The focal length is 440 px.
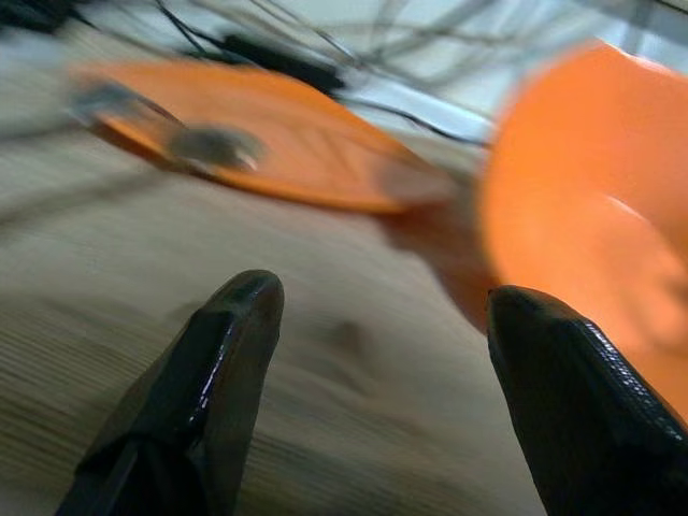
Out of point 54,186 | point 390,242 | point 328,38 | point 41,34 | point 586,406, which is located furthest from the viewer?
point 328,38

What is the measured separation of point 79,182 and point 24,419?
4.32 inches

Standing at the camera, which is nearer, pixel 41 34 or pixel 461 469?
pixel 461 469

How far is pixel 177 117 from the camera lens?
0.821 feet

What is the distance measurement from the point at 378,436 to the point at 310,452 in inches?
0.75

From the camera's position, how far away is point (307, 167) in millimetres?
258

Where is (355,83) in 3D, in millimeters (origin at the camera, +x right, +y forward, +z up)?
(8, 500, 203)

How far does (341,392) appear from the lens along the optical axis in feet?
0.394

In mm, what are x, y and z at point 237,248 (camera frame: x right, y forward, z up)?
(-42, 166, 4)

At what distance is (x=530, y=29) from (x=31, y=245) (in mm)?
513

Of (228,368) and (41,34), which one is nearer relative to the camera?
(228,368)

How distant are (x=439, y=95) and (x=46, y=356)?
0.504m

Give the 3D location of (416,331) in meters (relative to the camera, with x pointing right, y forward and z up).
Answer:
(0.024, 0.157, -0.026)

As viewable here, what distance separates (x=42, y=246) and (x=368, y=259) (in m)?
0.117

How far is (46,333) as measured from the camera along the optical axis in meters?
0.108

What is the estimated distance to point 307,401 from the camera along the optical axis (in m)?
0.114

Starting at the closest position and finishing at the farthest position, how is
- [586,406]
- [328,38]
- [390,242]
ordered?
1. [586,406]
2. [390,242]
3. [328,38]

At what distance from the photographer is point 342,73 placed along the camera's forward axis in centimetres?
47.9

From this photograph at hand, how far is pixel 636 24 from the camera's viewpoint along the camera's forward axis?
0.464m

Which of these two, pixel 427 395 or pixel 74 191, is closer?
pixel 427 395

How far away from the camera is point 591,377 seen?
2.55 inches

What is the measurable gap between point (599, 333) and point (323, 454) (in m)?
0.066

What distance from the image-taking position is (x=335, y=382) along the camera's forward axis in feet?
0.403
